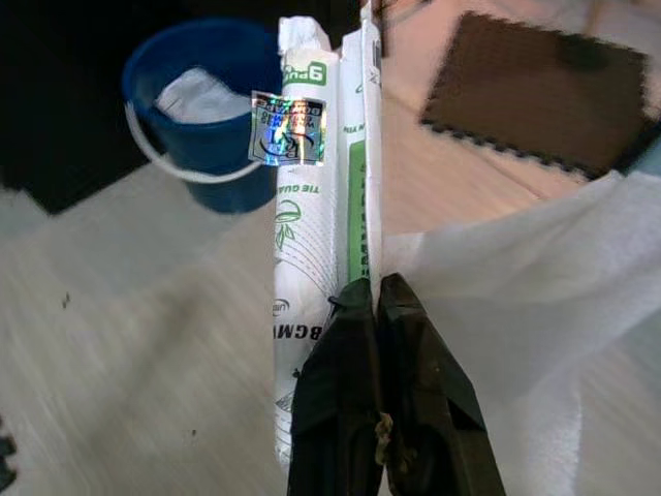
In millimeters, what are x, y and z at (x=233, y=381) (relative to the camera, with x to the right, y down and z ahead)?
(-171, 245, 744)

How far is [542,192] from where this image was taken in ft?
3.24

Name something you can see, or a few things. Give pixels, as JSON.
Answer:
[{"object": "white tissue-like sheet", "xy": [515, 269]}]

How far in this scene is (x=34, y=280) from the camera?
84.5 centimetres

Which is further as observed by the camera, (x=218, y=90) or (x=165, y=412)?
(x=218, y=90)

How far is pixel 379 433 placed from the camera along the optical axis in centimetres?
6.5

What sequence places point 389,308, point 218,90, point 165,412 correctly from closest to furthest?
point 389,308 → point 165,412 → point 218,90

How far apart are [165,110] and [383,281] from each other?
83.2 centimetres

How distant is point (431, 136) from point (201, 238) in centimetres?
62.3

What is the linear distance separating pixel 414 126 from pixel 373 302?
1.09 metres

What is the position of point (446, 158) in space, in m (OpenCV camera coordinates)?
(0.288, -0.208, 1.047)

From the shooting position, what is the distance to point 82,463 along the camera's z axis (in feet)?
2.18

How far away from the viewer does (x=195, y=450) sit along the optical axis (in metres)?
0.68

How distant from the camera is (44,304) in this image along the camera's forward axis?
32.19 inches

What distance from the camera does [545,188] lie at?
1.00m

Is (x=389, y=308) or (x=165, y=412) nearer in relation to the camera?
(x=389, y=308)

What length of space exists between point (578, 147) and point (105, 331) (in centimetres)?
115.7

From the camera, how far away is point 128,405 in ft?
2.35
